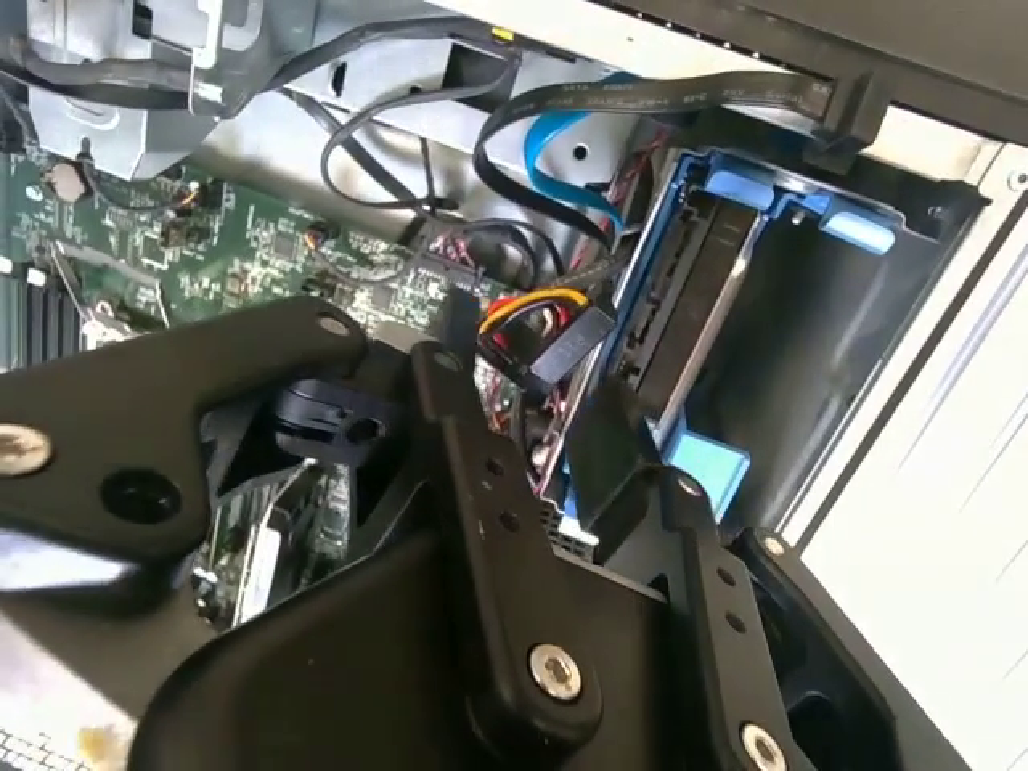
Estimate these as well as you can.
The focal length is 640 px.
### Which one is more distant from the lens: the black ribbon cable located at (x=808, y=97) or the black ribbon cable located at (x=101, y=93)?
The black ribbon cable located at (x=101, y=93)

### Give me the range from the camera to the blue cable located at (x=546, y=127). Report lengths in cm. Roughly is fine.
About 16 cm

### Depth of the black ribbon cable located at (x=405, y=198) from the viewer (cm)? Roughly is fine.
About 31 cm

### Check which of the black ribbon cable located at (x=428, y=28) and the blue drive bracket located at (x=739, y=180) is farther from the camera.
The black ribbon cable

